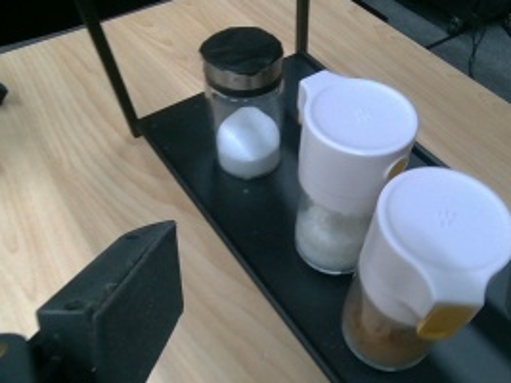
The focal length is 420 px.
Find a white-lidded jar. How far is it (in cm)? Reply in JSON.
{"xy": [441, 236], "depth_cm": 17.2}
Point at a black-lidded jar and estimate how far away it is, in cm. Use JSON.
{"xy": [240, 52], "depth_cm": 28.0}
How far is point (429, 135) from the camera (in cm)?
41.6
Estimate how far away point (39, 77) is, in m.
0.44
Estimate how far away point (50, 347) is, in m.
0.06
